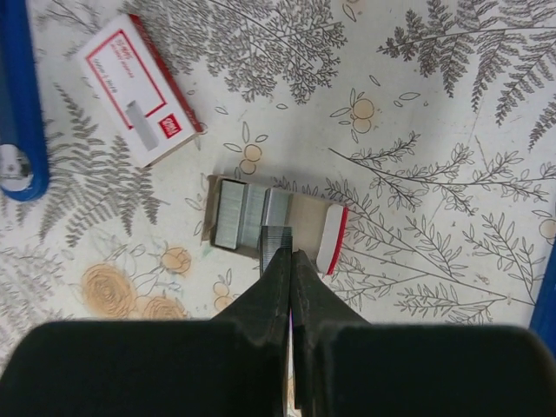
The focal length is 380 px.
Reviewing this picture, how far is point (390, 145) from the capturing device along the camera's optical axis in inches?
7.17

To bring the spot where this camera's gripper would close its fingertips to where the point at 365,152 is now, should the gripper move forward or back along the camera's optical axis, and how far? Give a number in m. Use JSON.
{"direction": "forward", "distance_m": 0.037}

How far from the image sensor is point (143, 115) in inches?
7.85

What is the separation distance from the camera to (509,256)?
178 mm

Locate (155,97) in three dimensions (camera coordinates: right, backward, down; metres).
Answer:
(-0.063, -0.196, -0.057)

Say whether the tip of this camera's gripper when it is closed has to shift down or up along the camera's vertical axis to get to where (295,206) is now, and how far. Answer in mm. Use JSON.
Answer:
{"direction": "up", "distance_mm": 21}

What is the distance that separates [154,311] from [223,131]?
122 mm

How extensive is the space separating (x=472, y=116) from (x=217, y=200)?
132 millimetres

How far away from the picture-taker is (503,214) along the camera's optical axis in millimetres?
175

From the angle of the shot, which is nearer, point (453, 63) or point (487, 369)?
point (487, 369)

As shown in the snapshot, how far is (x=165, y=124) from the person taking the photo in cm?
19.8

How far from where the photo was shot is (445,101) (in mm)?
172

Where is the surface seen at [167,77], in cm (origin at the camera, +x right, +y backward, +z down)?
(-5.7, -19.7, -6.7)

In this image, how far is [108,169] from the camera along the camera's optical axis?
0.225 m

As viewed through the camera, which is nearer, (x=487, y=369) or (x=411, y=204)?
(x=487, y=369)

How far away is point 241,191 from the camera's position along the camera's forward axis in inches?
7.80

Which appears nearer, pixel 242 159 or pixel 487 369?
pixel 487 369

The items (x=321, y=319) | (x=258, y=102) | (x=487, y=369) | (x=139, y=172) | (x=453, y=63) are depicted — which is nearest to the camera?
(x=487, y=369)

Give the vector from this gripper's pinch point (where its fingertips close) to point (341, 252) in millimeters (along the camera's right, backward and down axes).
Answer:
(29, -51, 3)

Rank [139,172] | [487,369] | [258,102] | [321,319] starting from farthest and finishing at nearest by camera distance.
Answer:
[139,172]
[258,102]
[321,319]
[487,369]

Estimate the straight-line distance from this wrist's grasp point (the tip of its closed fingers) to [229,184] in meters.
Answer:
0.067

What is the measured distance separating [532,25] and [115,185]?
0.227 m

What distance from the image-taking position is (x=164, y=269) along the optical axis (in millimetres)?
230

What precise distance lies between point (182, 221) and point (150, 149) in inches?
1.73

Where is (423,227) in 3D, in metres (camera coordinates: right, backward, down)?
(0.073, -0.186, 0.009)

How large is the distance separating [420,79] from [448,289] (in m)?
0.106

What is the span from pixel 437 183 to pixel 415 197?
0.012 m
